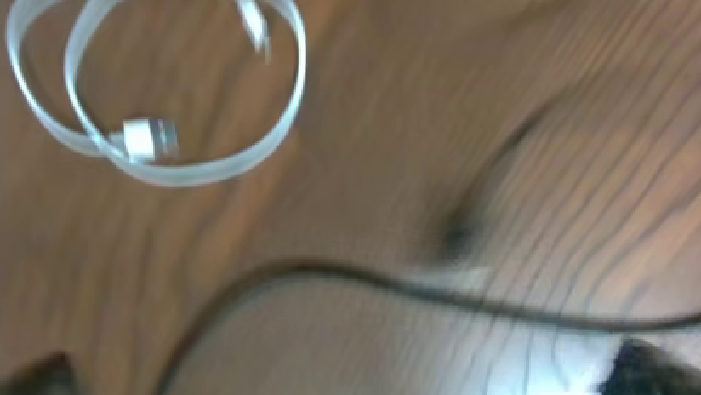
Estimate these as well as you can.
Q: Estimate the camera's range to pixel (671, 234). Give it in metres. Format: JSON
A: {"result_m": 0.269}
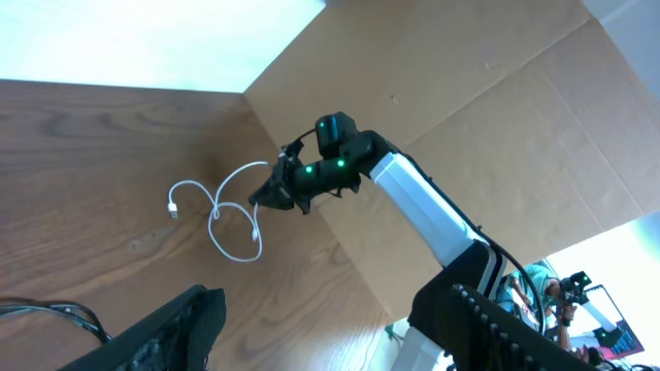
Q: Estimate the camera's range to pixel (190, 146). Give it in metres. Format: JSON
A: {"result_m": 0.720}
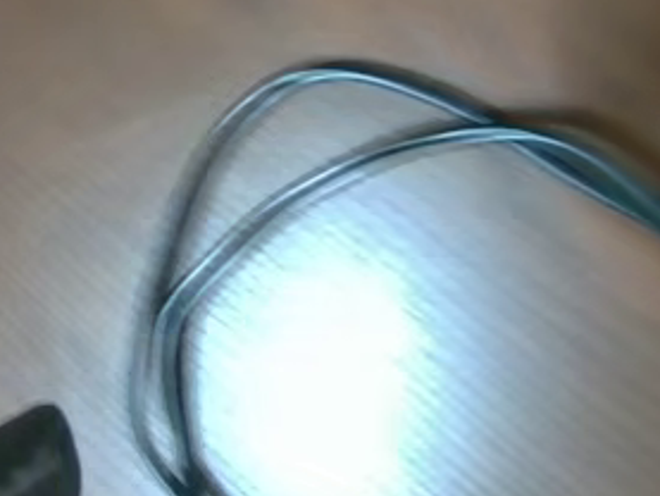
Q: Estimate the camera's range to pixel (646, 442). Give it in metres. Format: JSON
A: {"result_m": 0.183}
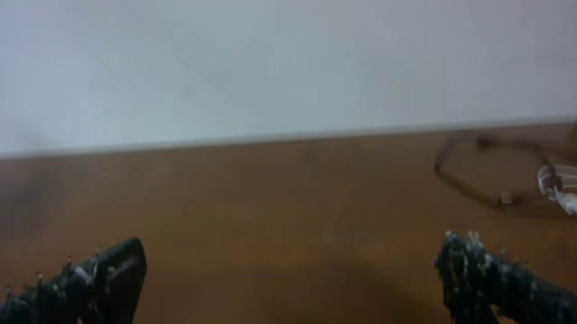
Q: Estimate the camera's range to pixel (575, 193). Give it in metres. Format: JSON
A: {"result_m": 0.396}
